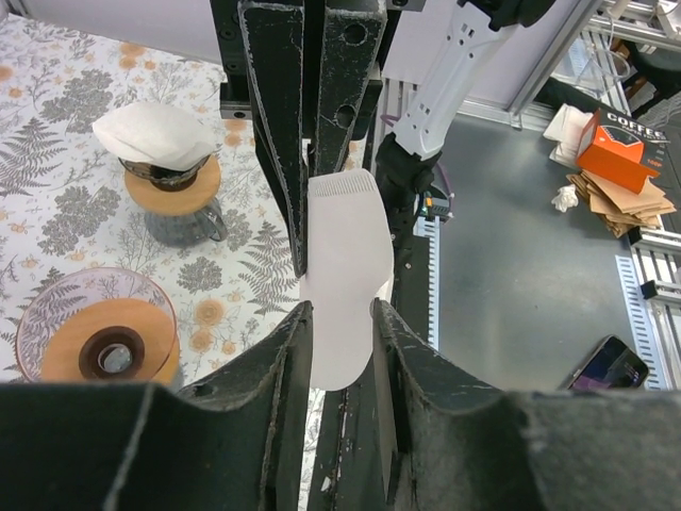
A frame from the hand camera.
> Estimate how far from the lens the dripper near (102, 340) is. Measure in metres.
Somewhere near 0.408 metres.
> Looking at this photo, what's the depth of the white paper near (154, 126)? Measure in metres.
I'd say 0.491 metres.
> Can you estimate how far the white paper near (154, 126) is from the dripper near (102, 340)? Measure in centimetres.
Approximately 25.2 centimetres.
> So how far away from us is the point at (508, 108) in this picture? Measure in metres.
Roughly 0.894 metres from the viewpoint.
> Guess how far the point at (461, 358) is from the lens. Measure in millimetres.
Its depth is about 612 millimetres.
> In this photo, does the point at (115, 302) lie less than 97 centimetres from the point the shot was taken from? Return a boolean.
True
